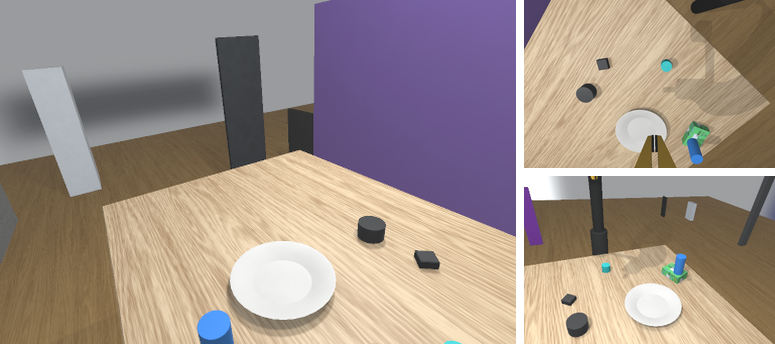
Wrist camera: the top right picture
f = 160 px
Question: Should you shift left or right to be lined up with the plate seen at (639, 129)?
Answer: left

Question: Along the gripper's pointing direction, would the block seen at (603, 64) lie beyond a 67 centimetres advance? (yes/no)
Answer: no

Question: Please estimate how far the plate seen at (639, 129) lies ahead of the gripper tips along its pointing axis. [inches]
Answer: 13.0 inches

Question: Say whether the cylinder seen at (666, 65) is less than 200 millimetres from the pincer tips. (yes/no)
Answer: no

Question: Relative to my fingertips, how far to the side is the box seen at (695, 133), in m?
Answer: 0.140 metres right

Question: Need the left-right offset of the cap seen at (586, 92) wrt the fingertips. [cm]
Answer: 19.9 centimetres left

